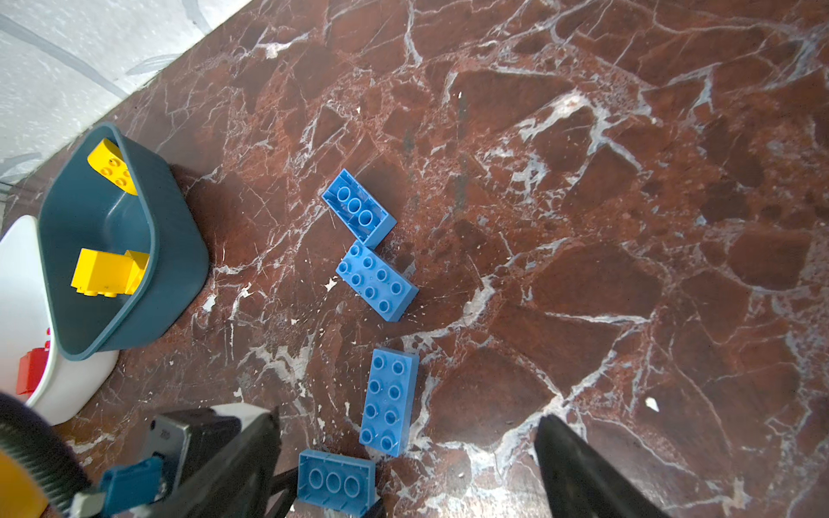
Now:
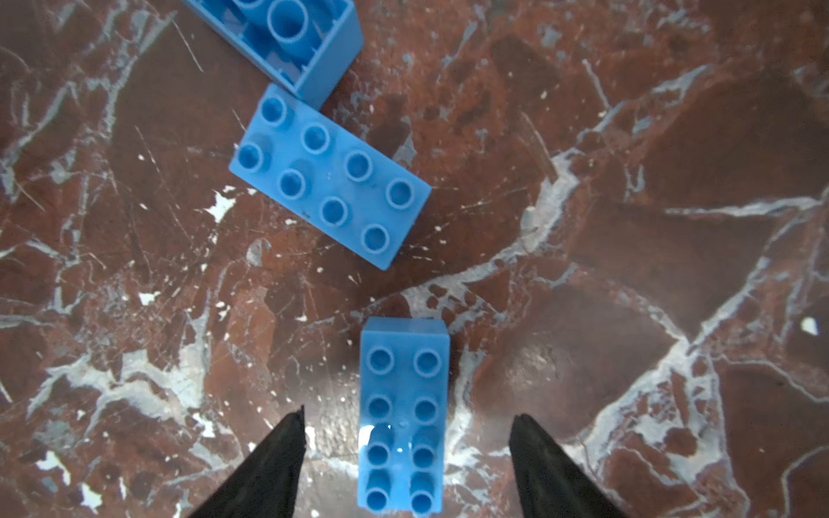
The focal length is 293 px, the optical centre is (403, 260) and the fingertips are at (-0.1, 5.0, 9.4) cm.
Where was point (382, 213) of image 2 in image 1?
[388, 295]
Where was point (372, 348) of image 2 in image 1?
[375, 356]
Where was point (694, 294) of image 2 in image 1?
[565, 366]
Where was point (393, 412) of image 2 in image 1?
[380, 390]
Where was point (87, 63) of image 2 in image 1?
[296, 223]
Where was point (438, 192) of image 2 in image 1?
[423, 289]
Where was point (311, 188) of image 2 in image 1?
[362, 282]
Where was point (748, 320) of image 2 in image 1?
[605, 391]
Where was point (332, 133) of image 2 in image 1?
[374, 261]
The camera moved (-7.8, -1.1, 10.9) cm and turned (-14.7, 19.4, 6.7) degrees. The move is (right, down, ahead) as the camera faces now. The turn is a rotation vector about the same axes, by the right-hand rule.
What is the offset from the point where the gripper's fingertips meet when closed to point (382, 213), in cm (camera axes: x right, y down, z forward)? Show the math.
Match in image 1: (388, 295)
Lens distortion: small
Corrected for the turn = (388, 295) rotated by (14.7, -19.4, -6.7) degrees = (282, 226)
Parallax in x = 282 - 382 = -100 px
Pixels from centre = 282 - 403 = -121 px
Depth = (focal length · move right - pixels from centre · move ahead) / parallax = (293 · (-7.8) - (-121) · 10.9) / (-100) = (-2285.4 - (-1318.9)) / (-100) = -966.5 / (-100) = 9.7 cm
Right of the camera = (x - centre x) · depth / focal length = (382 - 403) · 9.7 / 293 = -0.7 cm
Down from the camera = (y - centre y) · depth / focal length = (213 - 260) · 9.7 / 293 = -1.6 cm
From the fingertips = (right, down, depth) - fingertips = (-0.7, -1.6, 9.7) - (-0.1, 5.0, 9.4) = (-0.6, -6.6, 0.3) cm
Between the fingers? no
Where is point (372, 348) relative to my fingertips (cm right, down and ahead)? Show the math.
Match in image 1: (375, 356)
Lens distortion: small
Corrected for the turn = (375, 356) rotated by (14.7, -19.4, -6.7) degrees = (279, 290)
Parallax in x = 279 - 372 = -93 px
Pixels from centre = 279 - 403 = -124 px
Depth = (focal length · move right - pixels from centre · move ahead) / parallax = (293 · (-7.8) - (-124) · 10.9) / (-93) = (-2285.4 - (-1351.6)) / (-93) = -933.8 / (-93) = 10.0 cm
Right of the camera ≈ -1.1 cm
Down from the camera ≈ 2.8 cm
From the fingertips = (right, down, depth) - fingertips = (-1.1, 2.8, 10.0) - (-0.1, 5.0, 9.4) = (-1.0, -2.2, 0.6) cm
Between the fingers? no
